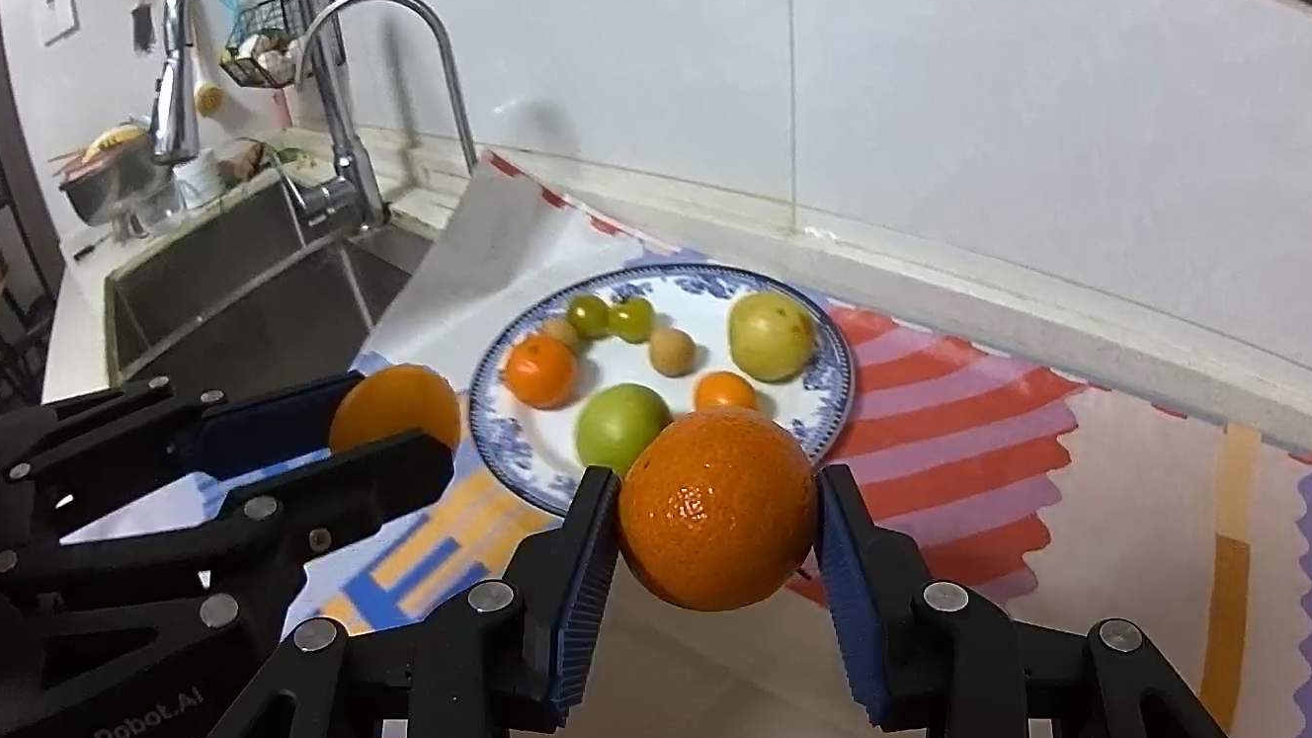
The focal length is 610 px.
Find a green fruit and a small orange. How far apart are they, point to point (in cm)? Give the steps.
Green fruit: pixel (621, 420), depth ≈ 26.7 cm
Small orange: pixel (720, 495), depth ≈ 9.5 cm
Offset in the image plane ≈ 4.6 cm
Depth offset = 26.7 - 9.5 = 17.2 cm
Distance = √(offset in the image plane² + depth offset²) = √(4.6² + 17.2²) = 17.8 cm
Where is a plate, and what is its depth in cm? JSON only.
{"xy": [529, 447], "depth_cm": 30.4}
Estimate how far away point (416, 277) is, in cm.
41.1
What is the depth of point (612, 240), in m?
0.466
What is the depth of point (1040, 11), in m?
0.240
